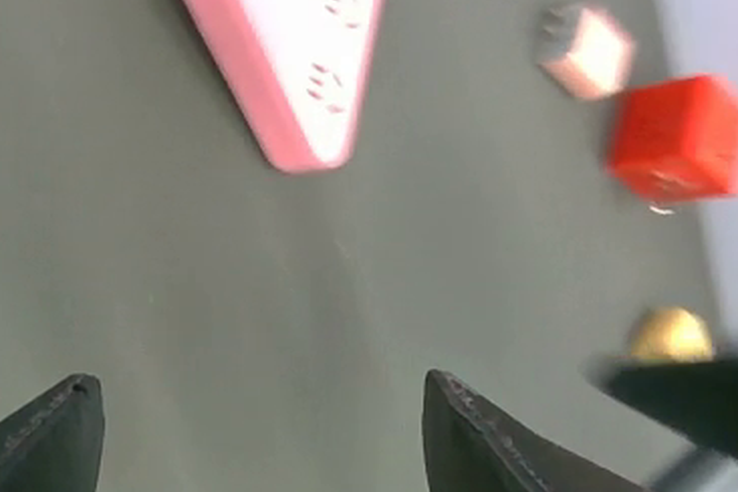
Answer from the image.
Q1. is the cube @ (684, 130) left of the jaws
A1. Nope.

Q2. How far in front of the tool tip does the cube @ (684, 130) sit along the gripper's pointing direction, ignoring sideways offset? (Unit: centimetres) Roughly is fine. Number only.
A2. 31

